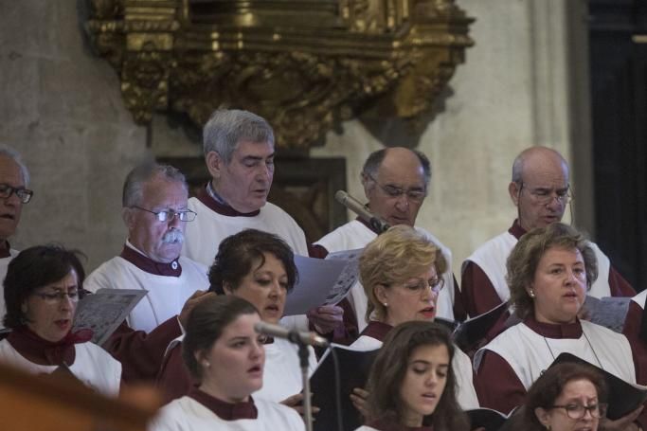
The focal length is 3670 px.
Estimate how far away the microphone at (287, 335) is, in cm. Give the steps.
Opposite edges: (255, 327), (327, 343)
Physical size across the line of sight ~ 21.5 cm
Size in the image = sqrt((327 - 255)**2 + (343 - 327)**2) = 74 px
Depth = focal length * physical size / size in the image = 3670 * 21.5 / 74 = 1066.3 cm
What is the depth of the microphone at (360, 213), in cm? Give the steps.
Opposite edges: (336, 191), (385, 231)
Physical size across the line of sight ~ 27.0 cm
Size in the image = sqrt((385 - 336)**2 + (231 - 191)**2) = 63 px
Depth = focal length * physical size / size in the image = 3670 * 27.0 / 63 = 1572.9 cm
